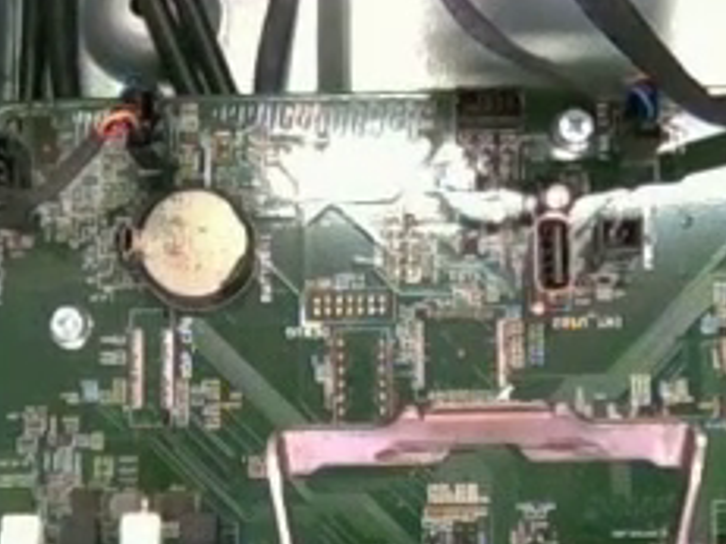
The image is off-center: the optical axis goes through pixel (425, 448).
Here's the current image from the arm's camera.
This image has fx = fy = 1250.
Please state where the coin battery is relative to the camera as three numbers (x, y, z) in metres, using axes x right, y down, z forward.
(-0.044, -0.037, 0.228)
